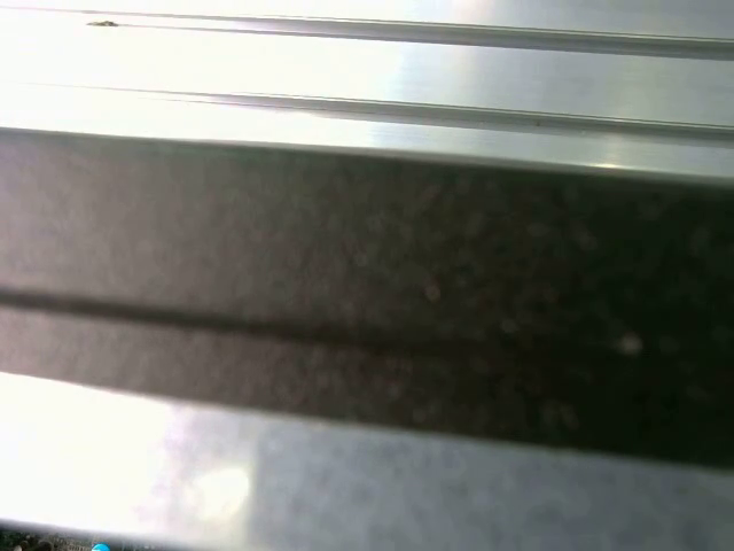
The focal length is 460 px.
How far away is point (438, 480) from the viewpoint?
0.156 meters

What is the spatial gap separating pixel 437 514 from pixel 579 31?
0.205 meters

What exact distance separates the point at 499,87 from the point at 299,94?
0.291ft

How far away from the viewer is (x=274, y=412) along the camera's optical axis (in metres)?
0.165

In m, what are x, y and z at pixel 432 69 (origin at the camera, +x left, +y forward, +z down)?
(-0.030, 0.200, -0.094)

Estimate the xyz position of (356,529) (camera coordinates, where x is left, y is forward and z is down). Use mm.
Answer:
(3, 155, 85)

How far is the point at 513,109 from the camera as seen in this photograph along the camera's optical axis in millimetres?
197

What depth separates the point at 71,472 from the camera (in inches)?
6.68

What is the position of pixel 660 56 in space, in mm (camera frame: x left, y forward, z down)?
(-126, 192, -96)

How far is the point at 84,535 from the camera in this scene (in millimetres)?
165

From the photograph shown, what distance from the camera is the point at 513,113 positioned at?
0.197 meters

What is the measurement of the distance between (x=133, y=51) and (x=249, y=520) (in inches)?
8.55

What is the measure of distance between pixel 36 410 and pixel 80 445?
0.024 metres

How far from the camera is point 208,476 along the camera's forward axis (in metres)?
0.164

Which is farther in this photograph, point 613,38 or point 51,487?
point 613,38

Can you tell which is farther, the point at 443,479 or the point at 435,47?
the point at 435,47

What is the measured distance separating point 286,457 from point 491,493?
0.073m

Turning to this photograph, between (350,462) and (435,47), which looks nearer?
(350,462)

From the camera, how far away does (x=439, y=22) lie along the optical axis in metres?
0.201

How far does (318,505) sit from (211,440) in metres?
0.045

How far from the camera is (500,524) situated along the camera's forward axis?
0.154 m
